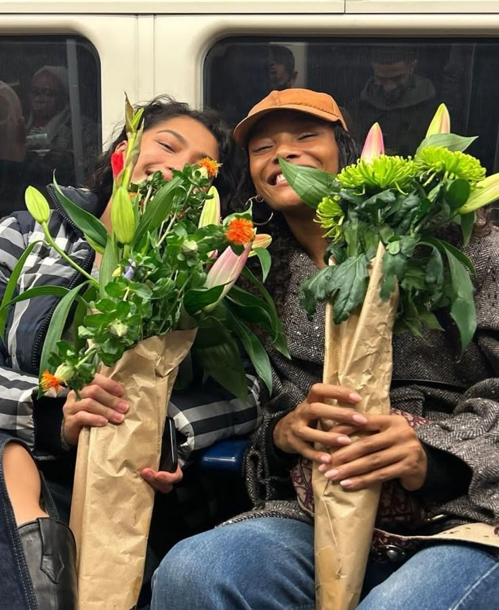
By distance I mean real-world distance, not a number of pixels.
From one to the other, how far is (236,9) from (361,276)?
43.8 inches

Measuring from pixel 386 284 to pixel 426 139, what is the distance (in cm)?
32

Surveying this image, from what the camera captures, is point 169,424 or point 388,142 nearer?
point 169,424

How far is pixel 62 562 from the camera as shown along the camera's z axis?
4.09 feet

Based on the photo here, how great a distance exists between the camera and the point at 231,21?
2084 millimetres

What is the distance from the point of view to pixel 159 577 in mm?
1374

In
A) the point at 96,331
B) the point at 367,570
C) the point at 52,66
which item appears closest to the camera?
the point at 96,331

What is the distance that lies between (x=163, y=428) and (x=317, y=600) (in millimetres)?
423

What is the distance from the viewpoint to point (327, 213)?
1.40 m

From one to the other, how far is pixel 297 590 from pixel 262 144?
1039mm

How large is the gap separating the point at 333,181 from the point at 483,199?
11.3 inches

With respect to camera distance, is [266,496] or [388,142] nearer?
[266,496]

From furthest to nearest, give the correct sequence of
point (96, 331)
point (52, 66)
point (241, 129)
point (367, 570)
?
1. point (52, 66)
2. point (241, 129)
3. point (367, 570)
4. point (96, 331)

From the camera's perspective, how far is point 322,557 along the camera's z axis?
133cm

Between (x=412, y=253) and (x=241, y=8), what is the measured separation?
3.58 feet

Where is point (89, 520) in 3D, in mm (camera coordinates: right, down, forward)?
(-282, 380, 1313)

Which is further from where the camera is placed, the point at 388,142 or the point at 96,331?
the point at 388,142

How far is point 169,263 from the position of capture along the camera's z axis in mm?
1308

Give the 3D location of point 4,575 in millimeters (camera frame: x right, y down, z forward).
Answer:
(-401, 442, 1220)

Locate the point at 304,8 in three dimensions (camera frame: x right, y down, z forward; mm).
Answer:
(151, -810, 2037)

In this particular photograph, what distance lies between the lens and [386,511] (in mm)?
1444

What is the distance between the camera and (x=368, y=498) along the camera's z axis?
133cm

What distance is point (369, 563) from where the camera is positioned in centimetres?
149
